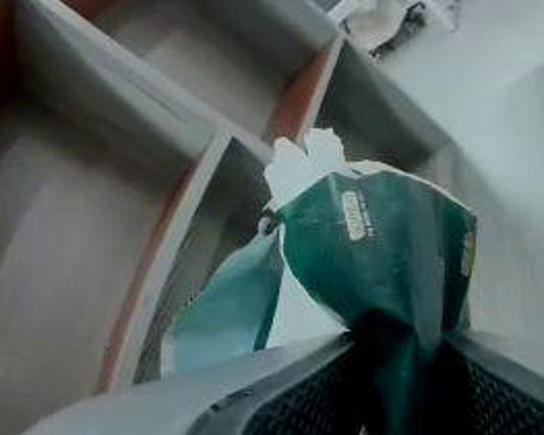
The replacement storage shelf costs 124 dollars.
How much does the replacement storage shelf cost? It costs 124 dollars.
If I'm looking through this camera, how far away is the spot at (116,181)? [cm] Close to 33.9 centimeters.
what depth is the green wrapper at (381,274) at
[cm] It's 9.9 centimeters away.
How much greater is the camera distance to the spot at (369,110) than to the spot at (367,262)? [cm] Depth difference is 39.9 centimeters.
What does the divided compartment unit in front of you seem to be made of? It seems to be made of wood or wood-like board.
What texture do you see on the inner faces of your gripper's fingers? They have a textured, grid-like surface of small bumps or dimples.
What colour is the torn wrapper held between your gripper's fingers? It is mostly dark green.
